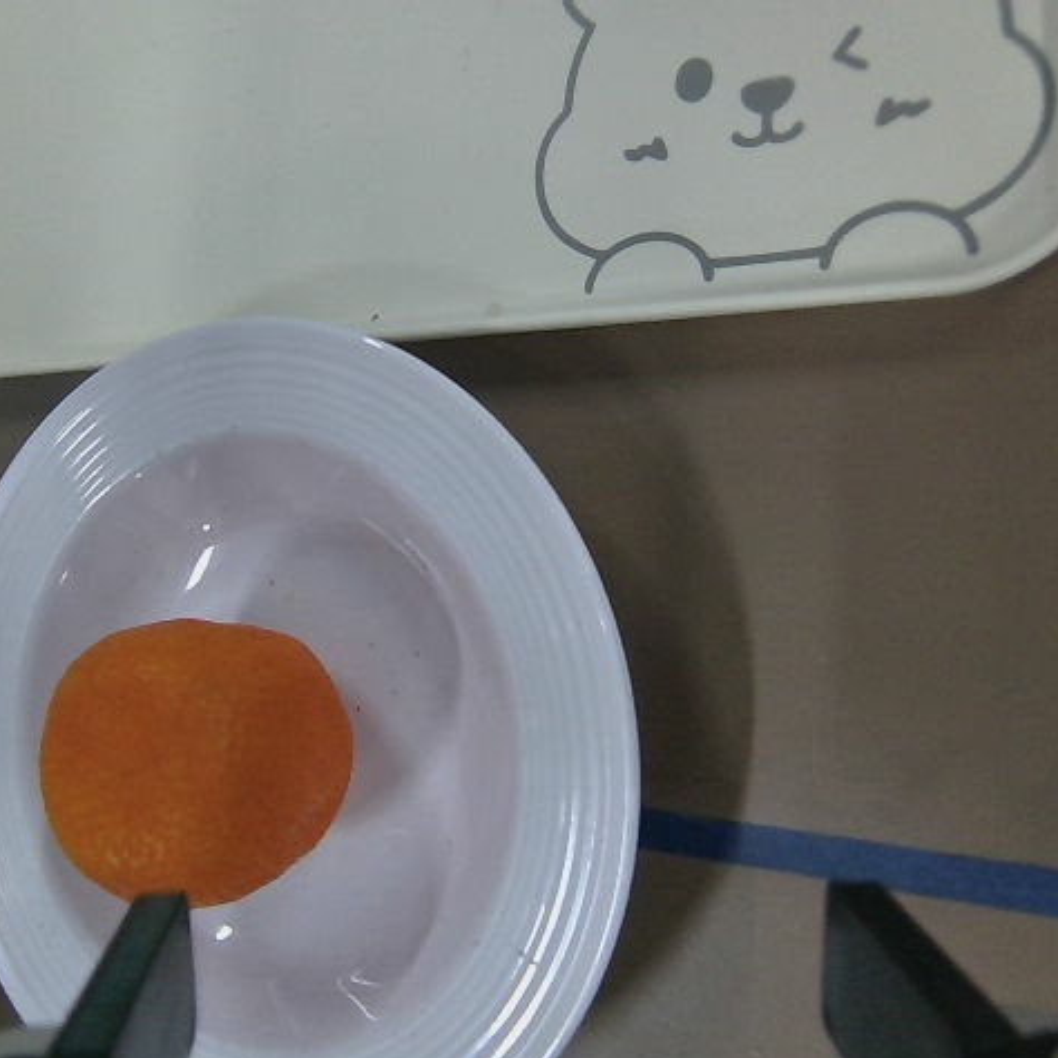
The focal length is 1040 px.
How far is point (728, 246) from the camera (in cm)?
24.4
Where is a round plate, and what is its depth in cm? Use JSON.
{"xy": [277, 474], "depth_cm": 28.1}
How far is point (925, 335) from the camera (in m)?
0.226
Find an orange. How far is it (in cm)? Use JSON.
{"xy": [199, 746], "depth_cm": 23.0}
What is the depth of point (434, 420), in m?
0.245
